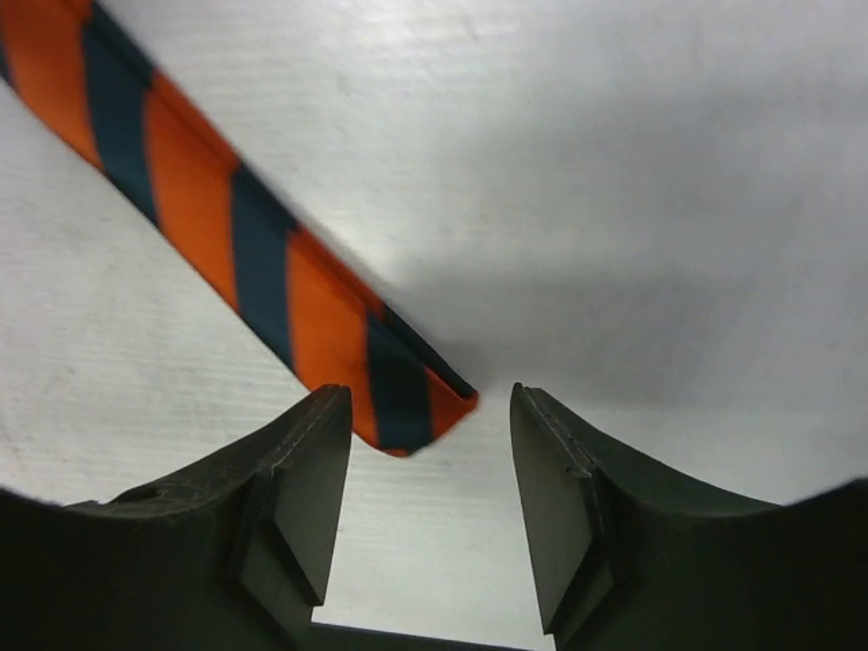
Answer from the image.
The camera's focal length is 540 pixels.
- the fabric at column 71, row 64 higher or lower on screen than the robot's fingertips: higher
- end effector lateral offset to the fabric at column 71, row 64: left 103 mm
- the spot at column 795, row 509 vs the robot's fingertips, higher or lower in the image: lower
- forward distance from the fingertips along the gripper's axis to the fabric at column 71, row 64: 76 mm
